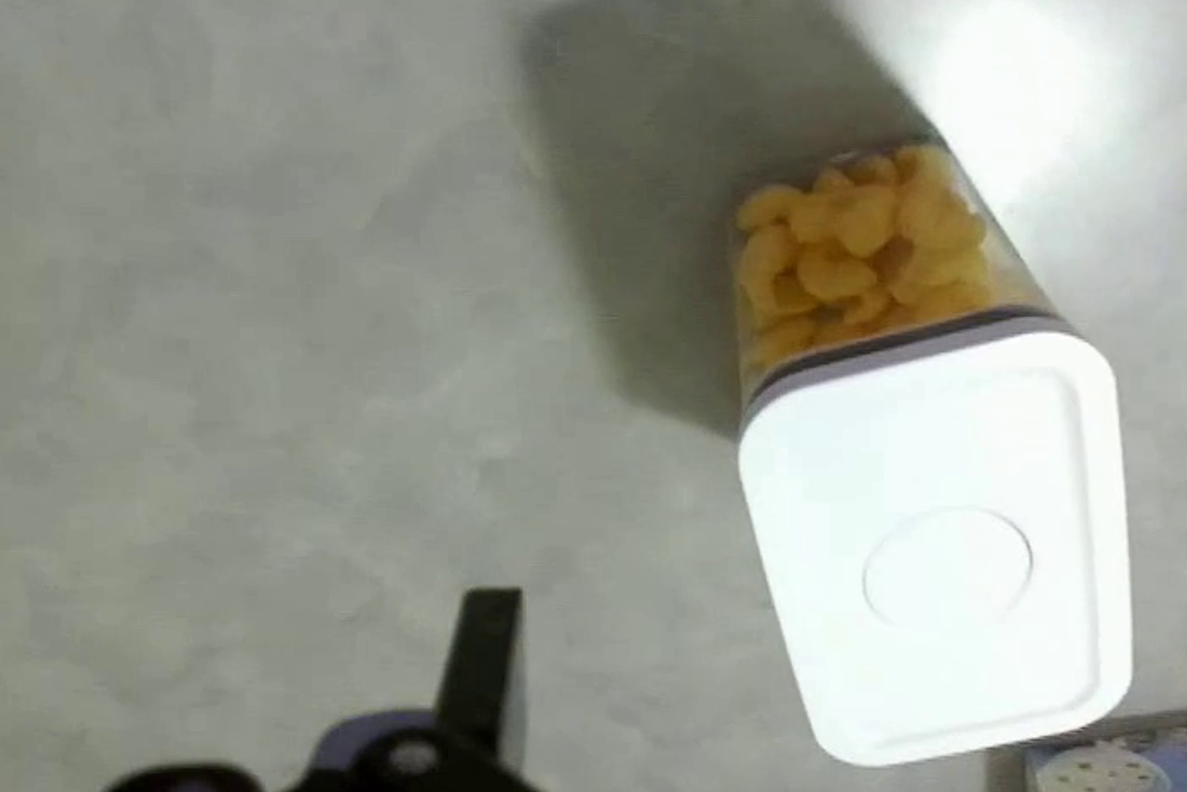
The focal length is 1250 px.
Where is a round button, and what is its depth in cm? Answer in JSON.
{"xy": [952, 559], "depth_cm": 37.8}
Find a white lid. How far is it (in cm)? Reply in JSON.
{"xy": [930, 448], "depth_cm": 35.3}
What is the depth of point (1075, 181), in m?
0.476
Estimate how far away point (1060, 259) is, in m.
0.496
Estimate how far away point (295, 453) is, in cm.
54.9
